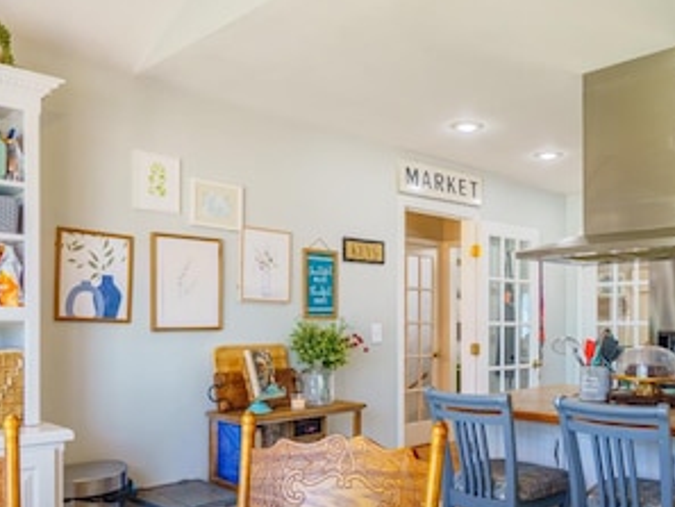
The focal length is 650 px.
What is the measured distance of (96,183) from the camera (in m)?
3.21

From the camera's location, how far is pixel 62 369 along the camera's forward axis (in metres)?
3.02

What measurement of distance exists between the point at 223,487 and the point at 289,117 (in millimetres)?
2065

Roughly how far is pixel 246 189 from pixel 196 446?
140 cm

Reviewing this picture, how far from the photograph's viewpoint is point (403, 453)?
1390 millimetres

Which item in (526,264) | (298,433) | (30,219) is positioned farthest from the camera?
(526,264)

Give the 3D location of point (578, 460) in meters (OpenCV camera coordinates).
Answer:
(0.87, 0.75, 2.21)

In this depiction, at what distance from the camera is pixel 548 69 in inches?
121

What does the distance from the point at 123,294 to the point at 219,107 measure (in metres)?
1.14

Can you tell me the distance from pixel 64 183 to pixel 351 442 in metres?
2.21

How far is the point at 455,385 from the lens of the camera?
19.2ft

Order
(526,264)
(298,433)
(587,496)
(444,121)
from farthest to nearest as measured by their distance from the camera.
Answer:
(526,264) > (444,121) > (298,433) > (587,496)

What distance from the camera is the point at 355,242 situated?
13.6 ft

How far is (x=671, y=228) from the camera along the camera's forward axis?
2721mm

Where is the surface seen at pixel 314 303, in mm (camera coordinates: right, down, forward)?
(-121, 315, 3926)

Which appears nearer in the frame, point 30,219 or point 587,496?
point 587,496

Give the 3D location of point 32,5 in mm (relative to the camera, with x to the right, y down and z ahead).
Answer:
(-1222, -986, 2945)

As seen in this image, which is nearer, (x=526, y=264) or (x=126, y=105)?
(x=126, y=105)

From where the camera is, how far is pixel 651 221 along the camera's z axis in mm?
2824

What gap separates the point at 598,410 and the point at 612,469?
0.23 meters

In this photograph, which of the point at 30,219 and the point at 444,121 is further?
the point at 444,121

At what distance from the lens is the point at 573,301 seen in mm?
5597

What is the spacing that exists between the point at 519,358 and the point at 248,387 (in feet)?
8.79
